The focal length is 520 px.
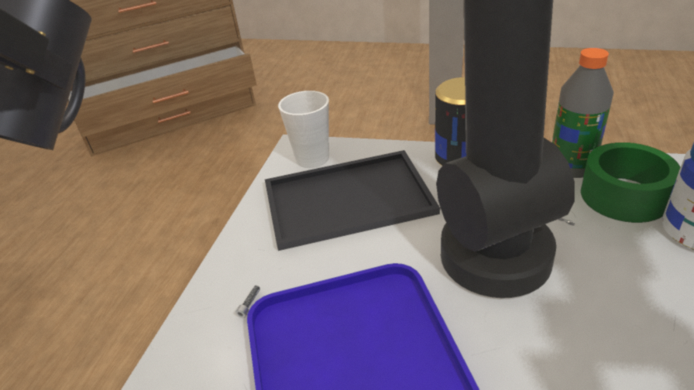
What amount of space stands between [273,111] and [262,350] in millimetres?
1946

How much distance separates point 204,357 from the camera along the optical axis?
1.696 ft

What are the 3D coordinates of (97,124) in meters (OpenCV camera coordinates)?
(-0.951, -0.271, 1.989)

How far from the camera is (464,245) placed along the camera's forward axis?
532 mm

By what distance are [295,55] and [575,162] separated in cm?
238.6

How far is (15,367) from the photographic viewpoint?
1.370m

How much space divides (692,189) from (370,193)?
361 mm

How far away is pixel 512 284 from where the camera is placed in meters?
0.522

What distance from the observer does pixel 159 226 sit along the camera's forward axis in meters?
1.784

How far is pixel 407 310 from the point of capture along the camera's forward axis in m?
0.535

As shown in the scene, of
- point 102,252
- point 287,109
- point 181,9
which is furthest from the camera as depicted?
point 181,9

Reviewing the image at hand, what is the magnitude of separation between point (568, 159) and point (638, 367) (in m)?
0.291

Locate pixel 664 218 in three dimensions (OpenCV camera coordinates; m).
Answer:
(0.361, 0.027, 0.592)

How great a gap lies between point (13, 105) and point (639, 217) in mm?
627

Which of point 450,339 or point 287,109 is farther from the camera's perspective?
point 287,109

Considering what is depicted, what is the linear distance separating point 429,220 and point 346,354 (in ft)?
0.708

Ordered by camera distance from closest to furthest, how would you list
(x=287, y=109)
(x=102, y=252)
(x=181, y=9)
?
(x=287, y=109) → (x=102, y=252) → (x=181, y=9)

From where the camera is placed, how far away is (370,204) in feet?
2.226

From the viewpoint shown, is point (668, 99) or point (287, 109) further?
point (668, 99)

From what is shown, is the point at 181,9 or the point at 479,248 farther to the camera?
the point at 181,9

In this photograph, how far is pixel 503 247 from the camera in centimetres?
52.6

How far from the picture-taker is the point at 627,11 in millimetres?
2440

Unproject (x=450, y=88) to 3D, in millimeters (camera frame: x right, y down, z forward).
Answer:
(136, -140, 684)
